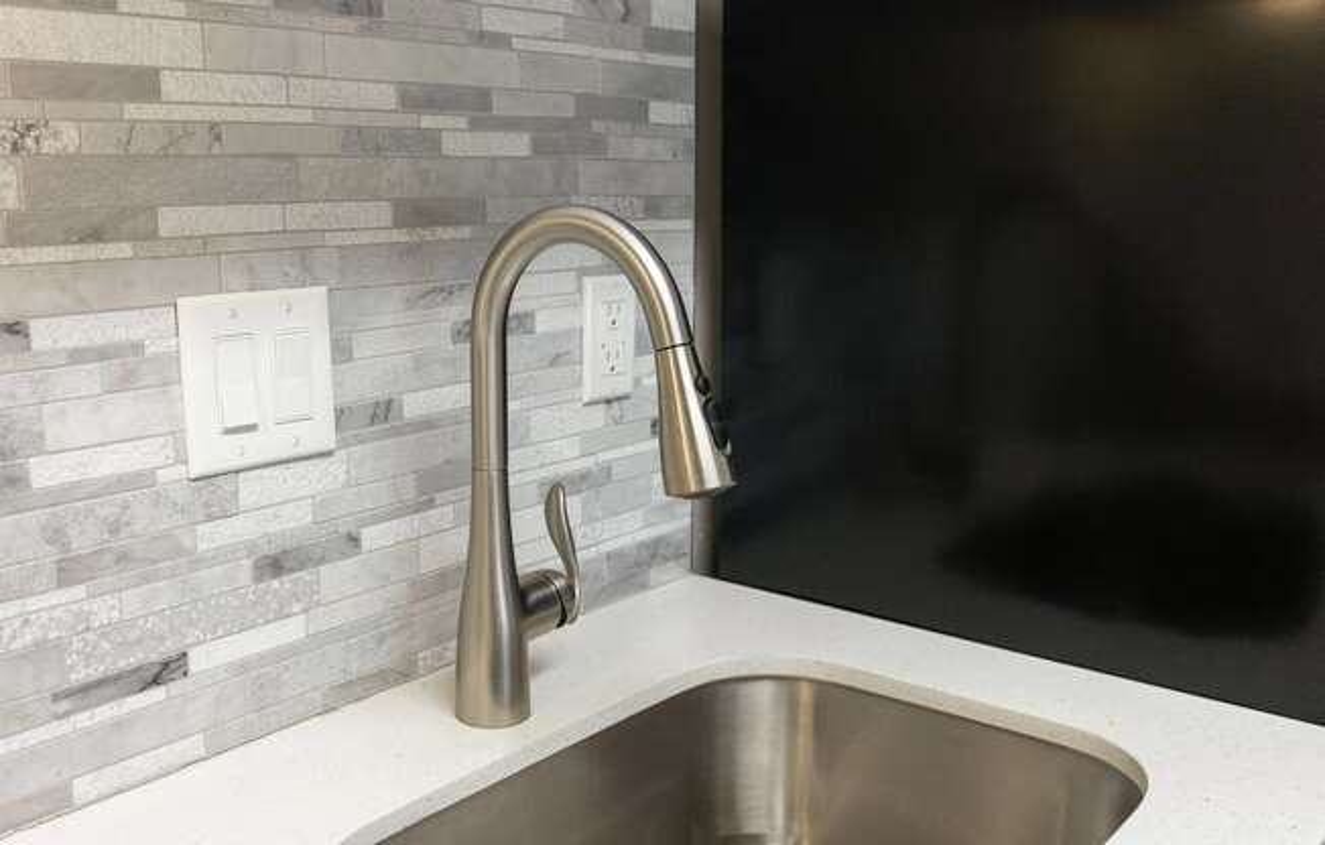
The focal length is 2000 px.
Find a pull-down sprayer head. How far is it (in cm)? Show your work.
Position in the image: (689, 427)
Endpoints: (675, 346), (702, 496)
Size in pixels = sqrt((702 - 675)^2 + (496 - 346)^2) = 152 px
Real size ≈ 10.4 cm
Distance = focal length * real size / size in pixels = 2000 * 10.4 / 152 = 136.8 cm
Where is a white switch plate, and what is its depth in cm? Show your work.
Position in the image: (271, 384)
Endpoints: (244, 468), (267, 291)
Size in pixels = sqrt((267 - 244)^2 + (468 - 291)^2) = 178 px
Real size ≈ 12.5 cm
Distance = focal length * real size / size in pixels = 2000 * 12.5 / 178 = 140.4 cm
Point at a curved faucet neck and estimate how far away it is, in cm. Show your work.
Position in the image: (505, 289)
Endpoints: (472, 386), (637, 230)
Size in pixels = sqrt((637 - 472)^2 + (386 - 230)^2) = 227 px
Real size ≈ 15.9 cm
Distance = focal length * real size / size in pixels = 2000 * 15.9 / 227 = 140.1 cm
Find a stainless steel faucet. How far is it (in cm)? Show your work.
Position in the image: (492, 547)
Endpoints: (484, 726), (631, 226)
Size in pixels = sqrt((631 - 484)^2 + (726 - 226)^2) = 521 px
Real size ≈ 37.6 cm
Distance = focal length * real size / size in pixels = 2000 * 37.6 / 521 = 144.3 cm
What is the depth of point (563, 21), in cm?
161.7
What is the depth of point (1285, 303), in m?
1.49
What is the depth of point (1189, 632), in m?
1.56
